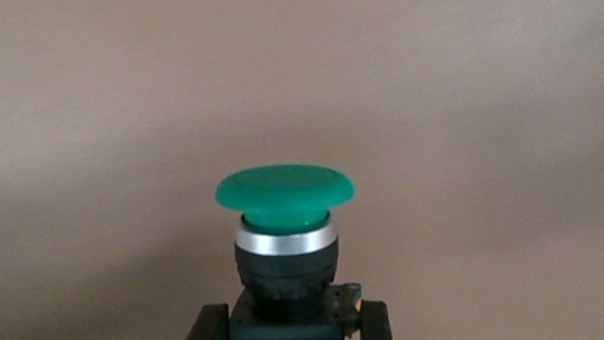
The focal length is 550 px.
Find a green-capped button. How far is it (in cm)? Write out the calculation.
Position in the image: (283, 199)
Endpoints: (217, 200), (347, 200)
Apparent span = 347 - 217 = 130 px
Physical span ≈ 3.4 cm
Distance from the camera = focal length · physical span / apparent span = 550 · 3.4 / 130 = 14.4 cm
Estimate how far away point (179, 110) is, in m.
0.31
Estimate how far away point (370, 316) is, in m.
0.15
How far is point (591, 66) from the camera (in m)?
0.29
